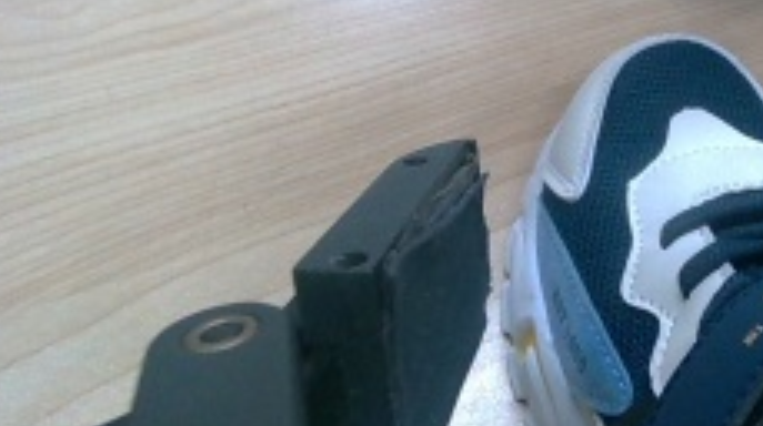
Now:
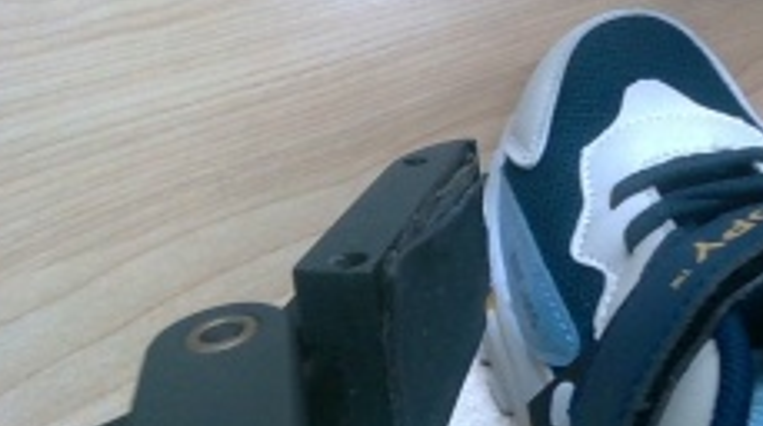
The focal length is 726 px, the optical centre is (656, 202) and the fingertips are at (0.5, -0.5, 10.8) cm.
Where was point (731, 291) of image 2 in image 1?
out of view
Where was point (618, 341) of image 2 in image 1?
[684, 398]
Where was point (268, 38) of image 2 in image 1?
[294, 56]
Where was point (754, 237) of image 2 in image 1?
out of view
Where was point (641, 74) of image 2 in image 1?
[686, 104]
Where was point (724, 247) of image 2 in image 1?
out of view
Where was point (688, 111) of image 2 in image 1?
[734, 143]
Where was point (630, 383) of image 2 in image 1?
out of view
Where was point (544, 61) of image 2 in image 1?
[584, 87]
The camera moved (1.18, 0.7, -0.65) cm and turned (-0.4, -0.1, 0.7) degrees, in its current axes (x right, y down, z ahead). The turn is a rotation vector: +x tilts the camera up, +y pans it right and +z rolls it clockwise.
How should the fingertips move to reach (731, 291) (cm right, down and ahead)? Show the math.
In image 1: out of view, so can't triangulate
Depth by eye ≈ 11.5 cm
Right of the camera = (x - centre x) * depth / focal length = (731 - 656) * 11.5 / 726 = 1.2 cm
Down from the camera = (y - centre y) * depth / focal length = (291 - 202) * 11.5 / 726 = 1.4 cm
Offset = (right, down, depth) - fingertips = (1.2, 1.4, 11.5) - (0.5, -0.5, 10.8) = (0.7, 1.9, 0.7) cm
Between the fingers? no
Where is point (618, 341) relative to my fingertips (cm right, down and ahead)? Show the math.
In image 1: (684, 398)
Lens distortion: small
Corrected for the turn = (684, 398) rotated by (0.4, 0.1, -0.7) degrees = (688, 392)
Shift in x = 688 - 618 = 70 px
Pixels from centre = 688 - 656 = 32 px
Depth = (focal length * move right - pixels from centre * move ahead) / shift = (726 * 1.18 - 32 * (-0.65)) / 70 = (856.68 - (-20.8)) / 70 = 877.48 / 70 = 12.5 cm
Right of the camera = (x - centre x) * depth / focal length = (618 - 656) * 12.5 / 726 = -0.7 cm
Down from the camera = (y - centre y) * depth / focal length = (341 - 202) * 12.5 / 726 = 2.4 cm
Offset = (right, down, depth) - fingertips = (-0.7, 2.4, 12.5) - (0.5, -0.5, 10.8) = (-1.2, 2.9, 1.7) cm
Between the fingers? no
